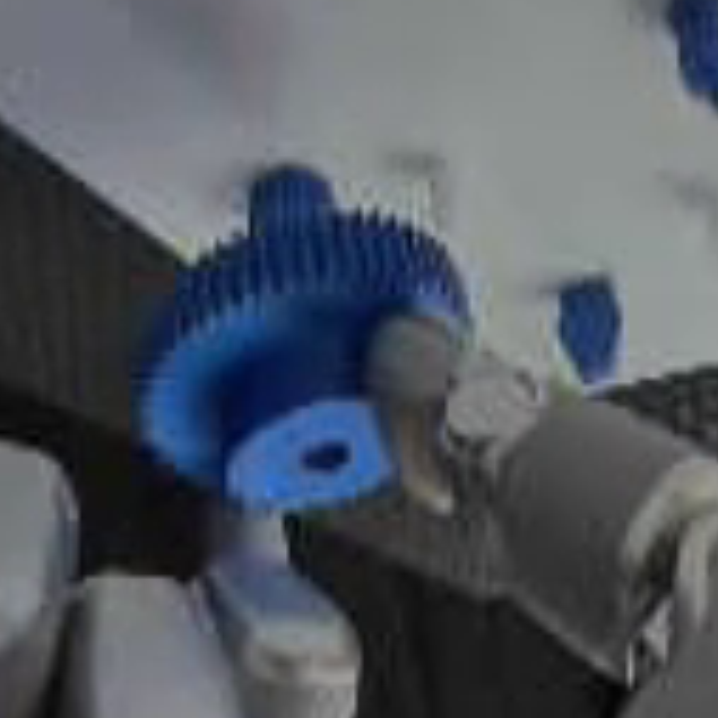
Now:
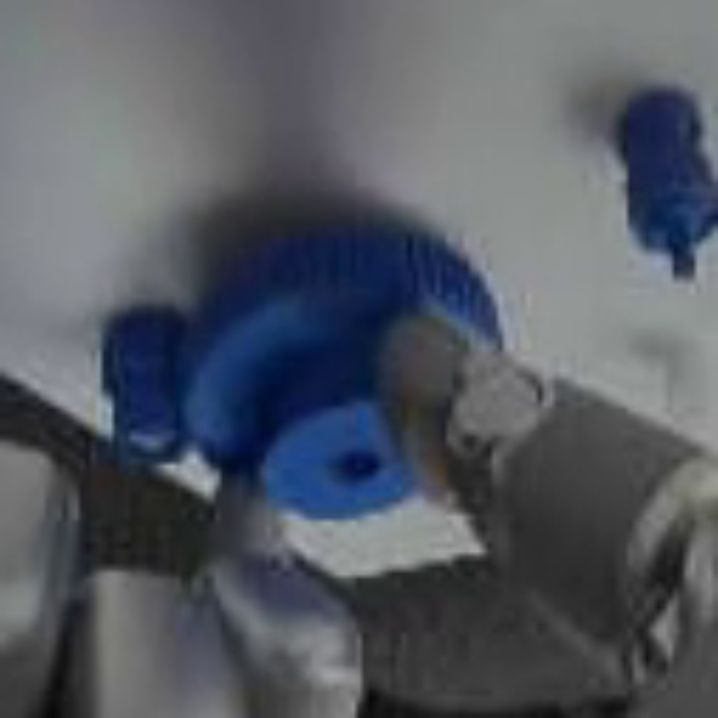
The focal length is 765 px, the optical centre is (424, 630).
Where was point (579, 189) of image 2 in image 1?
[636, 57]
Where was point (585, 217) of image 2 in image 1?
[640, 80]
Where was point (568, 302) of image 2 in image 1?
[624, 152]
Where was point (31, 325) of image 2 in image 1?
[173, 182]
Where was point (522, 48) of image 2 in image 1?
out of view
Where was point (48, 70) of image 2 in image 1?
out of view
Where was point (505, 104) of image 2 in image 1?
out of view
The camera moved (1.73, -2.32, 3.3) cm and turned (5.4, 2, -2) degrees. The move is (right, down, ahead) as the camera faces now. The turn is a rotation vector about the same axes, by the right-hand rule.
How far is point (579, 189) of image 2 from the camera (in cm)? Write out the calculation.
In image 1: (636, 57)
Lens distortion: too large to triangulate
Depth by eye ≈ 11.8 cm
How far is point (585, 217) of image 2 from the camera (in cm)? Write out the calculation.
In image 1: (640, 80)
Lens distortion: too large to triangulate
Depth by eye ≈ 12.4 cm
